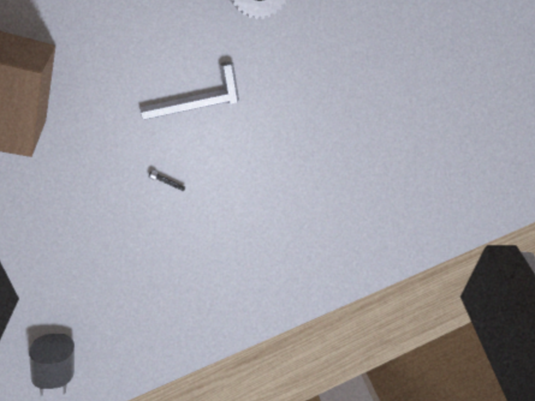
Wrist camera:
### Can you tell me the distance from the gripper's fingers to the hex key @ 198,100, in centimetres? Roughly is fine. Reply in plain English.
Straight-line range from the fingertips to the hex key @ 198,100: 12 cm.

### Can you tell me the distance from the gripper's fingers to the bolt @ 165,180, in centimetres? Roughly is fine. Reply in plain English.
Straight-line range from the fingertips to the bolt @ 165,180: 13 cm.

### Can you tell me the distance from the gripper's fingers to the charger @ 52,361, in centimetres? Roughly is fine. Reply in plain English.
Straight-line range from the fingertips to the charger @ 52,361: 20 cm.

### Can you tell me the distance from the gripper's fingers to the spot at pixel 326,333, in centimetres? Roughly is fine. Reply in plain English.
Straight-line range from the fingertips to the spot at pixel 326,333: 25 cm.

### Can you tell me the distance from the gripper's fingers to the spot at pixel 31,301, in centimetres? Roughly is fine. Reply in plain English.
Straight-line range from the fingertips to the spot at pixel 31,301: 20 cm.

